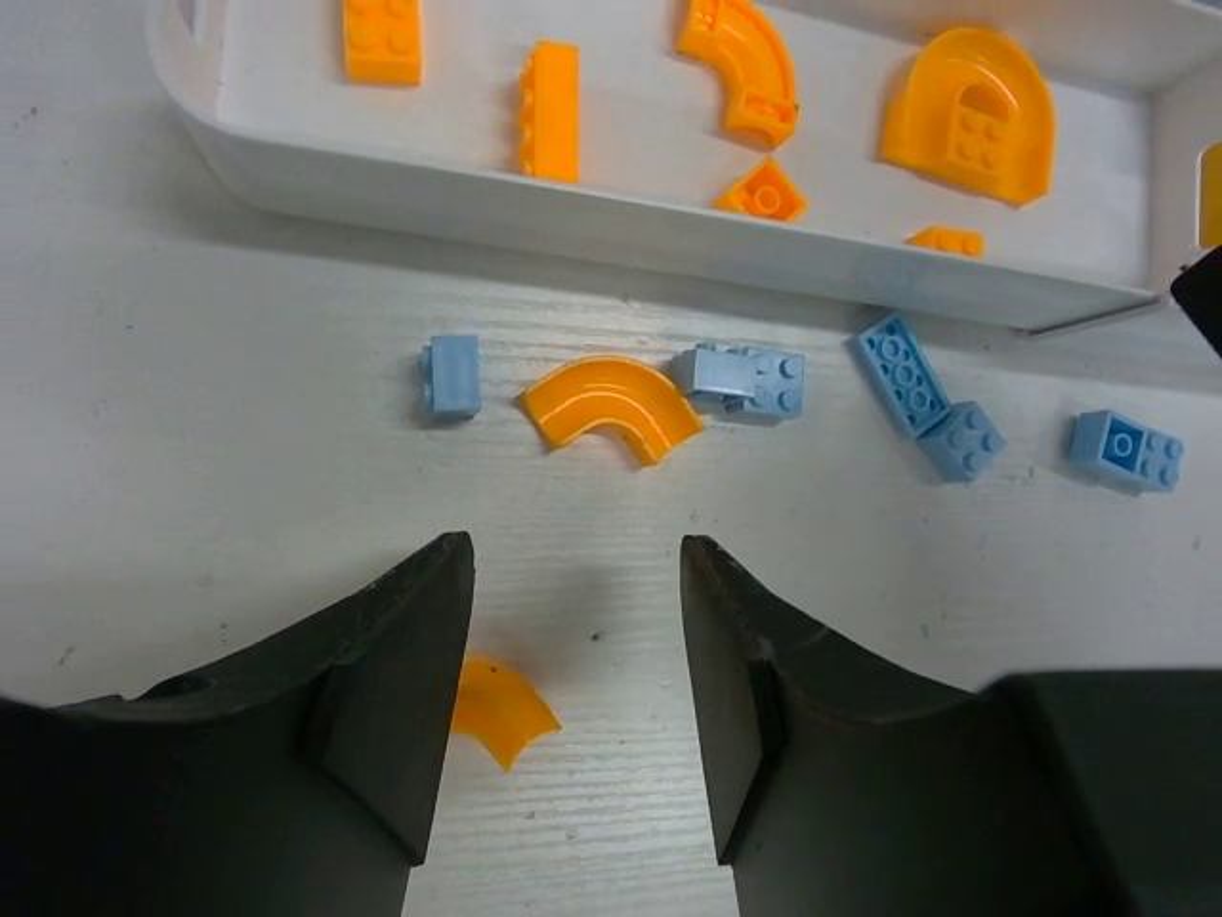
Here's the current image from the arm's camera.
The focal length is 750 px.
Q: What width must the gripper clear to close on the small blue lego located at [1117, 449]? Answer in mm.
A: roughly 19 mm
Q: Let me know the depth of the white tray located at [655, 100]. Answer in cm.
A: roughly 18.4 cm
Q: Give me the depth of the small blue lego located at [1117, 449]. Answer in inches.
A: roughly 8.3 in
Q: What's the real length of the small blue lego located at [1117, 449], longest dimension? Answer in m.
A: roughly 0.034 m
